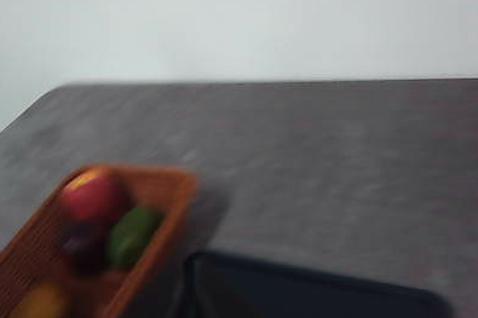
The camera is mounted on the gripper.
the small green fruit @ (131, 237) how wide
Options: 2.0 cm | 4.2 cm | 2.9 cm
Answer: 4.2 cm
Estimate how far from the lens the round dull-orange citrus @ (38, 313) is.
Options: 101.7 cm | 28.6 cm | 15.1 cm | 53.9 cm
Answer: 53.9 cm
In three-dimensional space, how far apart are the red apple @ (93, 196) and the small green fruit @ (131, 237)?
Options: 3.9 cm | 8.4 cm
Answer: 8.4 cm
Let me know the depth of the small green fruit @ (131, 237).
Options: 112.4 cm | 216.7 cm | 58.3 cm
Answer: 58.3 cm
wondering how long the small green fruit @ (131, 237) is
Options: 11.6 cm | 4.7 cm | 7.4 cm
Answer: 7.4 cm
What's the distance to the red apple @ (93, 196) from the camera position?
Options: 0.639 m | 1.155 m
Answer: 0.639 m
